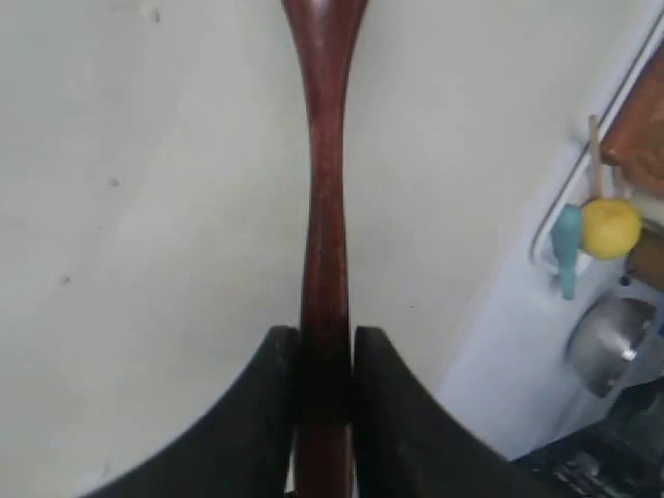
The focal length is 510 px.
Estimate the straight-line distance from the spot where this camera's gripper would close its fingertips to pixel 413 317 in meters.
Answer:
0.266

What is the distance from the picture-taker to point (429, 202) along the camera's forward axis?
329 mm

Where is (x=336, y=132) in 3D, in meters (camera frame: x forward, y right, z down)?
(0.114, 0.001, -0.021)

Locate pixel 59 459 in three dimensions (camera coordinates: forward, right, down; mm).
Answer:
(207, -108, 93)

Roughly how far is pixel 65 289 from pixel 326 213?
0.386 ft

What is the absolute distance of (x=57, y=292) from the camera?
0.583 feet

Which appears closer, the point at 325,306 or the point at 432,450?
the point at 432,450

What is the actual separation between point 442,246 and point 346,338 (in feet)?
0.884

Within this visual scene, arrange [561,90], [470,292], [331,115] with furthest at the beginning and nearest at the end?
[470,292] > [561,90] > [331,115]

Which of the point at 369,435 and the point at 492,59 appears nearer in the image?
the point at 369,435

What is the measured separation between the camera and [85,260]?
180 mm

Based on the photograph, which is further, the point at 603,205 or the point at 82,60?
the point at 603,205

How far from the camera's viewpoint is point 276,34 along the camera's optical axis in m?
0.198

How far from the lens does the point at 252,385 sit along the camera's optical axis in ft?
0.288

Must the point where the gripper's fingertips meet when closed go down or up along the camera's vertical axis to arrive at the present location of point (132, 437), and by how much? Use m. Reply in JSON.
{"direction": "down", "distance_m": 0.062}

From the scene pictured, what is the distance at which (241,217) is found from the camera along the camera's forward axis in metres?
0.222

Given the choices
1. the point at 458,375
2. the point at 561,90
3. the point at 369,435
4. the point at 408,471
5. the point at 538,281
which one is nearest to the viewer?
the point at 408,471

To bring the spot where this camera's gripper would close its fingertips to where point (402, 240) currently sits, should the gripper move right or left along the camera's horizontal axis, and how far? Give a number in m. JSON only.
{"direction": "right", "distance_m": 0.046}

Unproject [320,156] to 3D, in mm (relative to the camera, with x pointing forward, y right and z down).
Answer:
(113, -2, -16)

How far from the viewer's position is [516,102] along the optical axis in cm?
35.4

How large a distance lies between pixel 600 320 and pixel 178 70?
598mm

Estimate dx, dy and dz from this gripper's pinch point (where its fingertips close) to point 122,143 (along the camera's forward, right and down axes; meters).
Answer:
(0.053, -0.069, -0.060)

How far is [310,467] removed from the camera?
0.331 ft

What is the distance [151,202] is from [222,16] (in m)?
0.071

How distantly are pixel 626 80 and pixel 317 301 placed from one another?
45.5 cm

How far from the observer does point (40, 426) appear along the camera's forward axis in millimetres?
195
